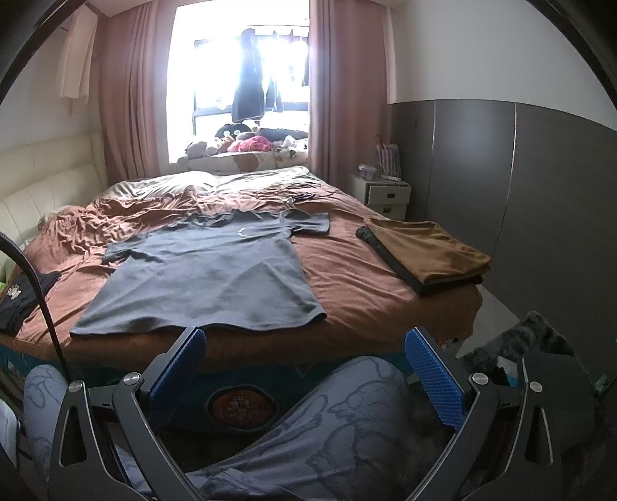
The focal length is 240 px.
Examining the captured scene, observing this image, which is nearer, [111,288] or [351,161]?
[111,288]

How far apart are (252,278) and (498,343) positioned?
96.4cm

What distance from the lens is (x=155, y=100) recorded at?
1.38 metres

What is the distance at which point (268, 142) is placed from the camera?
1891 millimetres

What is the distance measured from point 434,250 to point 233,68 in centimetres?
250.4

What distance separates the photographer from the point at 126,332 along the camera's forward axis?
331mm

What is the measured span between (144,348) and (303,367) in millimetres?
282

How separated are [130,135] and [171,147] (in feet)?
1.34

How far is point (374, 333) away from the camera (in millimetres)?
382

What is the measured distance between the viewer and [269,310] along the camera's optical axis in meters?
0.39

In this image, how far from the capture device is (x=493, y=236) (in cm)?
112.7

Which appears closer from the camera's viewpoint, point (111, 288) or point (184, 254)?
point (111, 288)

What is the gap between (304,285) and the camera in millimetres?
448

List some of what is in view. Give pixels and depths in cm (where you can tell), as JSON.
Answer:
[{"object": "cable", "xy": [301, 197]}, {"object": "nightstand", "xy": [386, 193], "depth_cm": 170.2}]

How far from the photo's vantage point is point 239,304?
405 mm

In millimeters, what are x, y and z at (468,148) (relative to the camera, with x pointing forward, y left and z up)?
(1177, -1026, 721)

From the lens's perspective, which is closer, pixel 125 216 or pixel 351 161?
pixel 125 216

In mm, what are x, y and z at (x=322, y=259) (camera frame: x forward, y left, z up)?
(555, -35, 6)
